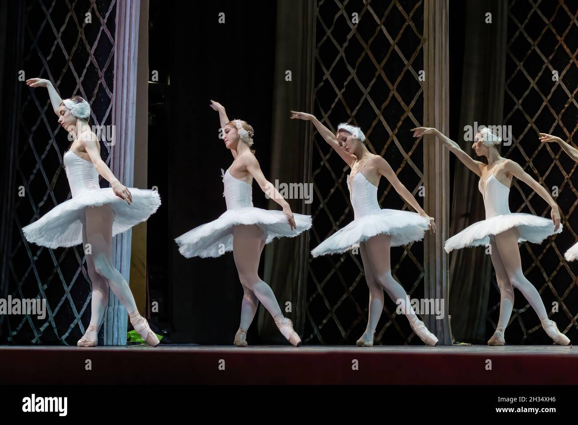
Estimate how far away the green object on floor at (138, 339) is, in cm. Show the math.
Endpoints: (126, 335), (162, 340)
True size ≈ 27.4 cm
Size in the image = sqrt((162 - 126)^2 + (340 - 335)^2) = 36 px
Focal length ≈ 1320 px
Depth = focal length * true size / size in the image = 1320 * 27.4 / 36 = 1004.7 cm
